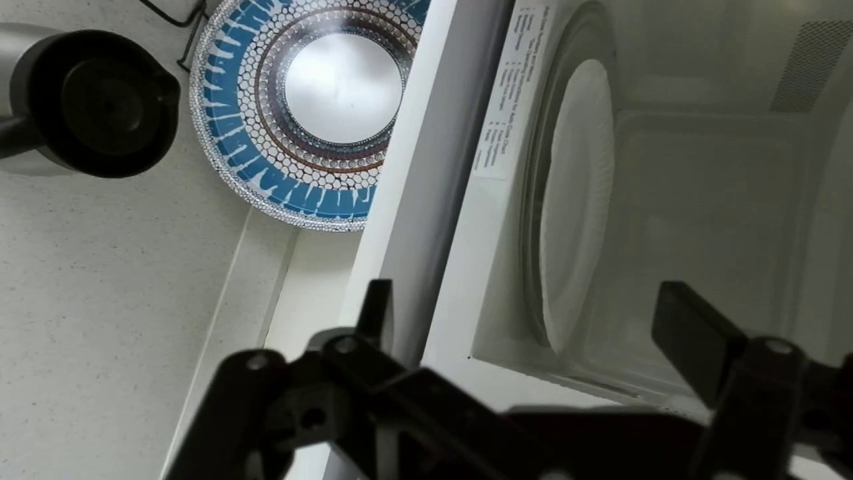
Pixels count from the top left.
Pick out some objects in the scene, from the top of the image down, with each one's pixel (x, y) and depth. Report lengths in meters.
1. black kettle: [94, 103], 0.437 m
2. blue decorative plate: [294, 104], 0.707 m
3. white microwave: [732, 145], 0.546 m
4. white paper plate: [579, 185], 0.404 m

